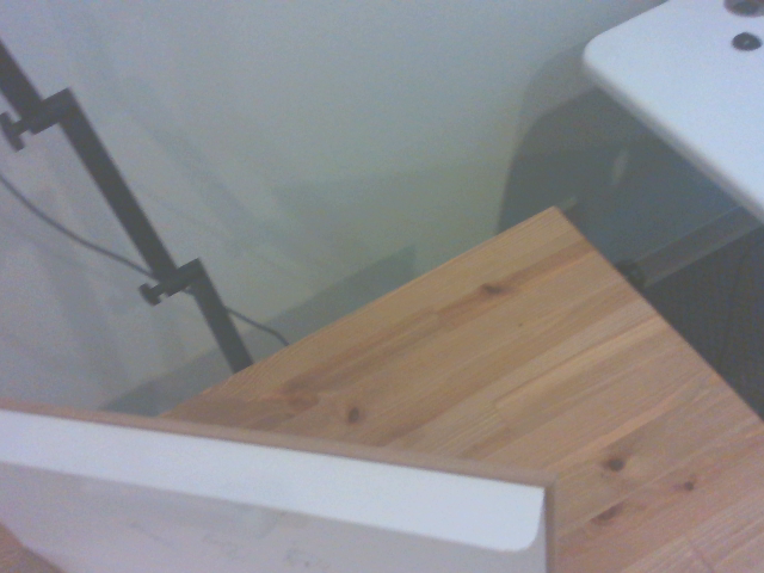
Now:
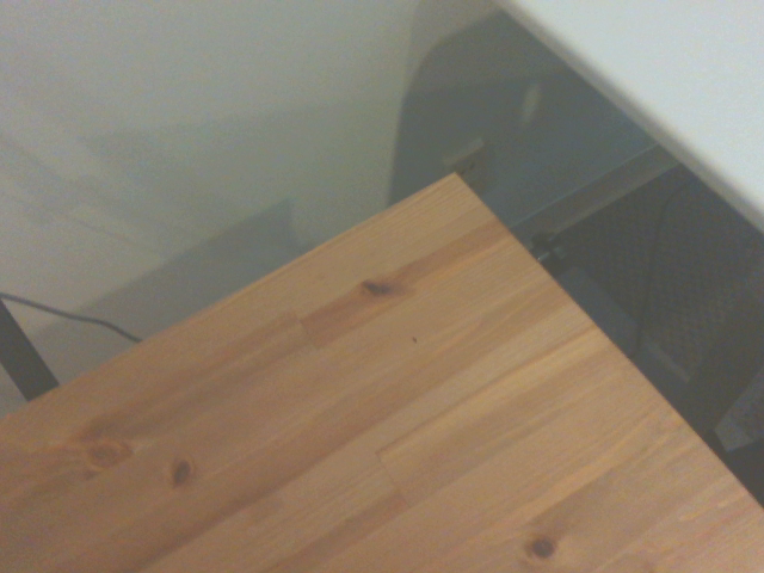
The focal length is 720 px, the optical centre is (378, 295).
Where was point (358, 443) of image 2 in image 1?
[479, 395]
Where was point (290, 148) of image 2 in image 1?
[416, 203]
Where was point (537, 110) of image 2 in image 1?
[625, 172]
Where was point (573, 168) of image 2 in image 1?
[662, 224]
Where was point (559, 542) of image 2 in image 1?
[627, 460]
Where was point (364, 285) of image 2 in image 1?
[483, 287]
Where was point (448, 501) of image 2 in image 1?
[545, 433]
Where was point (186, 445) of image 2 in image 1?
[356, 396]
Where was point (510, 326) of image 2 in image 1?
[592, 317]
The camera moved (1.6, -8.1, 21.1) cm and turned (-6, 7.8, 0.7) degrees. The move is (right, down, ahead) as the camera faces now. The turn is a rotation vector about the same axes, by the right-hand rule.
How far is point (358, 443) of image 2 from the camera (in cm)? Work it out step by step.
Match in image 1: (479, 395)
Lens distortion: small
Corrected for the turn = (479, 395) rotated by (6, -7.8, -0.7) degrees = (381, 318)
Shift in y = 318 - 443 = -125 px
Pixels from centre = 318 - 295 = 23 px
Depth = (focal length * move down - pixels from centre * move ahead) / shift = (720 * (-8.1) - 23 * 21.1) / (-125) = (-5832 - 485.3) / (-125) = -6317.3 / (-125) = 50.5 cm
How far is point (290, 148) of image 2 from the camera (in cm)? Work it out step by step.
Match in image 1: (416, 203)
Lens distortion: small
Corrected for the turn = (416, 203) rotated by (6, -7.8, -0.7) degrees = (316, 125)
Shift in x = 316 - 290 = 26 px
Pixels from centre = 316 - 378 = -62 px
Depth = (focal length * move right - pixels from centre * move ahead) / shift = (720 * 1.6 - (-62) * 21.1) / 26 = (1152 - (-1308.2)) / 26 = 2460.2 / 26 = 94.6 cm
